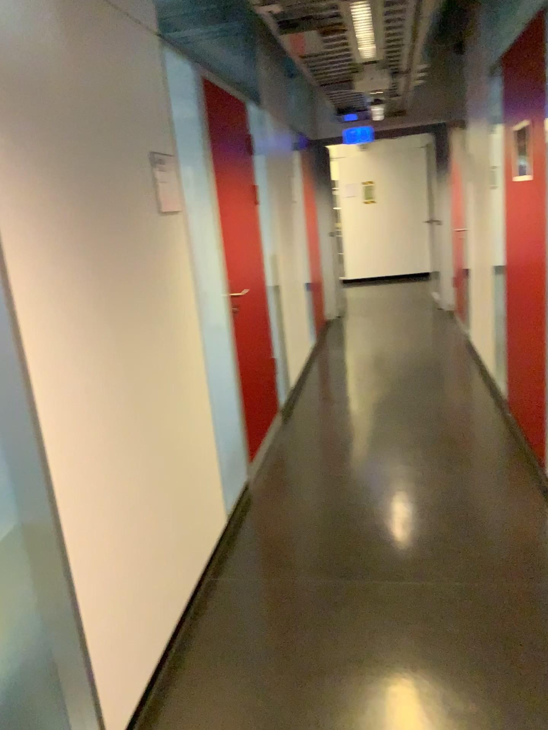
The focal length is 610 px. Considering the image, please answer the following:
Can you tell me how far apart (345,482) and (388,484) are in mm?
229

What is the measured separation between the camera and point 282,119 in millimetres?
4836

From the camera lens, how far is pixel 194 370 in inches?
103

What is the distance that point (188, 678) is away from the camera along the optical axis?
1.99 metres

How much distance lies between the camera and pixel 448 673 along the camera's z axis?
1.89 m

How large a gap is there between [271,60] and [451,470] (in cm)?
325

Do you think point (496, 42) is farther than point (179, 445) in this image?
Yes

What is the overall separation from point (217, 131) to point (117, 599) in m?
2.38

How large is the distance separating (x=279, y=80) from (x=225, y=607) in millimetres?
3981

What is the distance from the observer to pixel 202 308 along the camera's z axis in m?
2.83

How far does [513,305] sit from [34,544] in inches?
103

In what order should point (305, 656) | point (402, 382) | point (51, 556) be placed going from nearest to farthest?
1. point (51, 556)
2. point (305, 656)
3. point (402, 382)

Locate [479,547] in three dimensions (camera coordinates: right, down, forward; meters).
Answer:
(0.86, 0.79, 2.54)

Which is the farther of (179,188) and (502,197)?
(502,197)

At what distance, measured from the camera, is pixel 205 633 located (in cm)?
219

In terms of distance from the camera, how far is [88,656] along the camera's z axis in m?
1.60

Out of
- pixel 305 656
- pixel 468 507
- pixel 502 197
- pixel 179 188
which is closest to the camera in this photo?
pixel 305 656

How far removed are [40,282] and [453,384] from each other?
3.70 meters

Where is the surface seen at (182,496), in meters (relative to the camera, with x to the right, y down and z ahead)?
(-0.35, 0.54, 2.38)

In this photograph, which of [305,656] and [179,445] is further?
[179,445]

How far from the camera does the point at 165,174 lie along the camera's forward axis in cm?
239

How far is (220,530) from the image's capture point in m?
2.84

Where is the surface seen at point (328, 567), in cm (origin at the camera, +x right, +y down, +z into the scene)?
(23, 87, 250)
